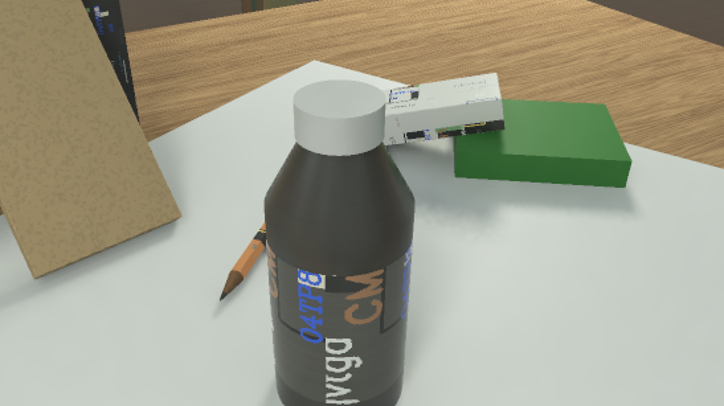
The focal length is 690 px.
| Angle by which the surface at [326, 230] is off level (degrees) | 62 |
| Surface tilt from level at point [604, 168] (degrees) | 90 |
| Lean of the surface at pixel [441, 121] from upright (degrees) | 0 |
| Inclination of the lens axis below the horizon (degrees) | 33 |
